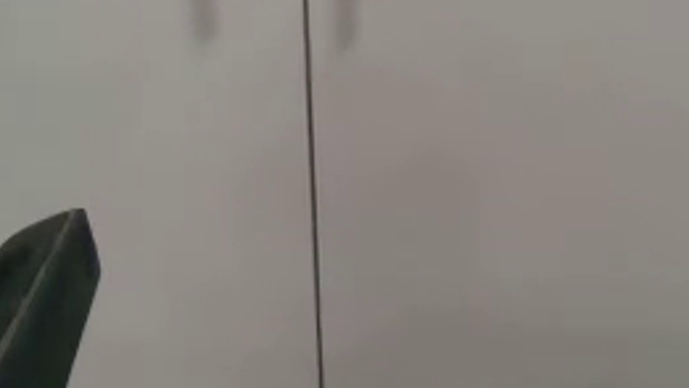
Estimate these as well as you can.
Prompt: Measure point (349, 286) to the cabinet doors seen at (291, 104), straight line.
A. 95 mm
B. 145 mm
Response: B

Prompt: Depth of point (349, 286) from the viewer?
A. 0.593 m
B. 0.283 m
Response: A

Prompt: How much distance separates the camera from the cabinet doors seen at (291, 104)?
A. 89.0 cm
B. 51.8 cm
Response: B

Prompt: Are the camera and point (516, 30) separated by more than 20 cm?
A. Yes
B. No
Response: A

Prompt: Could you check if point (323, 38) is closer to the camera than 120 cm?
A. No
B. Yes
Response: B

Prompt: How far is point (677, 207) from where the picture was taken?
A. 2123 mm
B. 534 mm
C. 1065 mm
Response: B

